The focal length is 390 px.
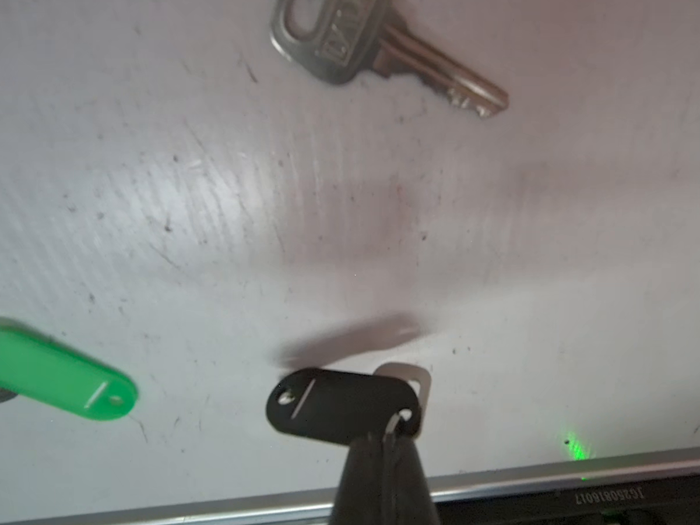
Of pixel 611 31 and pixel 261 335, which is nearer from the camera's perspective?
pixel 611 31

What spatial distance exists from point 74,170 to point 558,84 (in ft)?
0.384

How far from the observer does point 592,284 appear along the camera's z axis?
11.8 centimetres

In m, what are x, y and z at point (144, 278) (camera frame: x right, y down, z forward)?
(-0.057, 0.004, 0.118)

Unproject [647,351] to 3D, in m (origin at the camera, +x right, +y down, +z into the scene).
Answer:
(0.110, 0.030, 0.134)

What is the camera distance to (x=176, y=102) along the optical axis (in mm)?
91

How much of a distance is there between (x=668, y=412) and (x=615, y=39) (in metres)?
0.150

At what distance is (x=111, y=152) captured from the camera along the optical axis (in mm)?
98

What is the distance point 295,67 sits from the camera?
0.282 feet

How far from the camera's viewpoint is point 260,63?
0.086 metres

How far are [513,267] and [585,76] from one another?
5.2 cm

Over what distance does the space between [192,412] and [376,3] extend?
137 millimetres

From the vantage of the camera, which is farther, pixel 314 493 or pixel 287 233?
pixel 314 493

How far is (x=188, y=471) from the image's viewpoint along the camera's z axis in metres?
0.171

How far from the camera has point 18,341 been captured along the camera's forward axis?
127 mm

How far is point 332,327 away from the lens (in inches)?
5.05

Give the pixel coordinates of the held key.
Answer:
[405, 375]

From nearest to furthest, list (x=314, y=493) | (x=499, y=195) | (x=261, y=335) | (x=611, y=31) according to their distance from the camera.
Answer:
(x=611, y=31)
(x=499, y=195)
(x=261, y=335)
(x=314, y=493)
